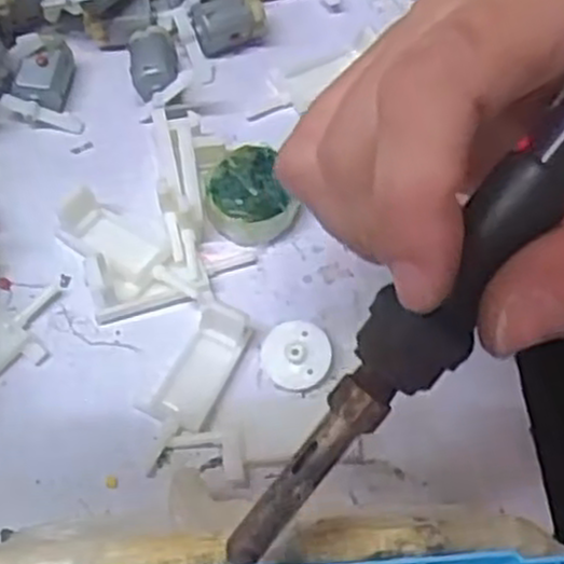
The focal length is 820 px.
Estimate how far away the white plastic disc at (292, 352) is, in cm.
27.4
